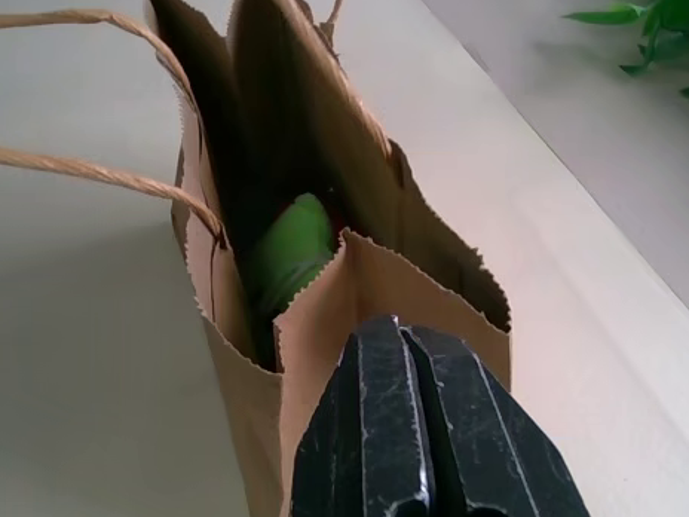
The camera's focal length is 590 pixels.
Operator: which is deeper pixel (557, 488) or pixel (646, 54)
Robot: pixel (646, 54)
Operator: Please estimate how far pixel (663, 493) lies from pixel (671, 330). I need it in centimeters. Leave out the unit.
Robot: 9.0
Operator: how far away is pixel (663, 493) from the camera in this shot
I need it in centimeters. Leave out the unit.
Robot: 24.5
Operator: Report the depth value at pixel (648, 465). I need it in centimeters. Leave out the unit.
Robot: 25.2
